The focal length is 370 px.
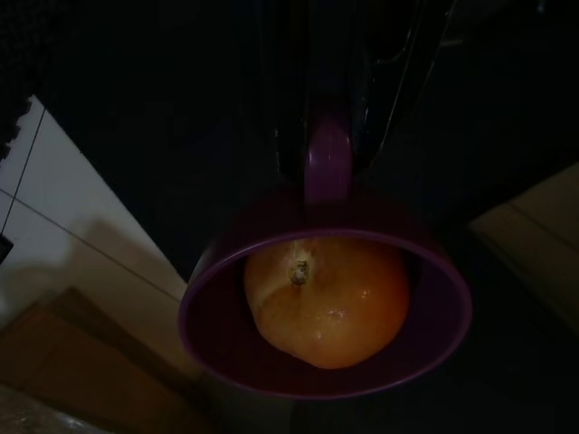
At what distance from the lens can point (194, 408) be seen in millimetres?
862

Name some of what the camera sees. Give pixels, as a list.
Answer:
- orange [327, 299]

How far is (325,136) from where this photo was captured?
72 mm

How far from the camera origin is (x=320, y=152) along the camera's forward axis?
7.2 centimetres

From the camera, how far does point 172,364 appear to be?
0.916 m

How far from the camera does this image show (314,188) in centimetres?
7.9
